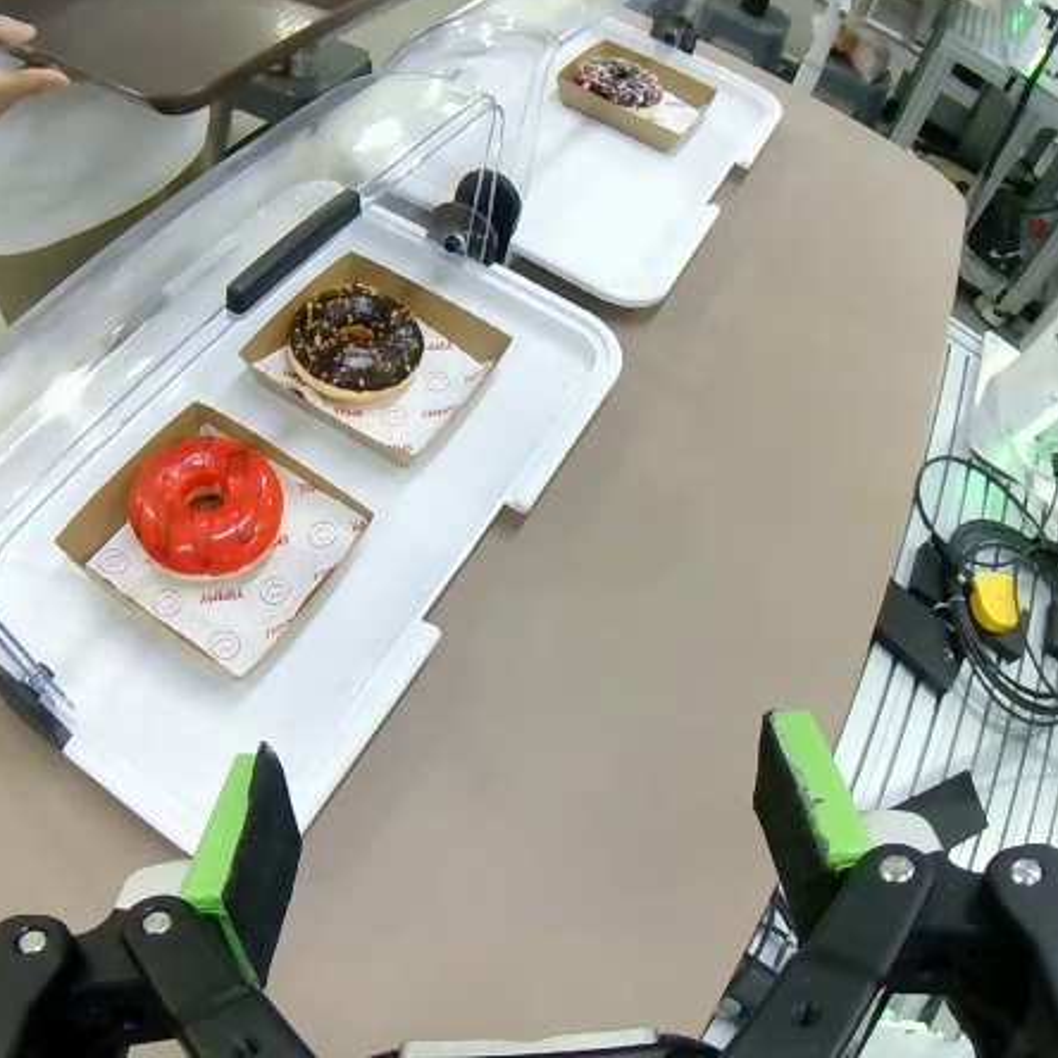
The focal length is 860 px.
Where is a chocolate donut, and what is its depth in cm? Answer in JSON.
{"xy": [356, 341], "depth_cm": 57.7}
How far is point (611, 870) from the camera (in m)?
0.45
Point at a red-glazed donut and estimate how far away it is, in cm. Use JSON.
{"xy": [206, 499], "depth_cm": 49.7}
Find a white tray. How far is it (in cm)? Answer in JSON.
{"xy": [158, 718], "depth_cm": 45.2}
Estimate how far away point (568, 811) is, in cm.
46.4
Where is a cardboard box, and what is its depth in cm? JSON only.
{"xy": [682, 86], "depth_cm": 84.8}
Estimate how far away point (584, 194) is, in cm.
73.4
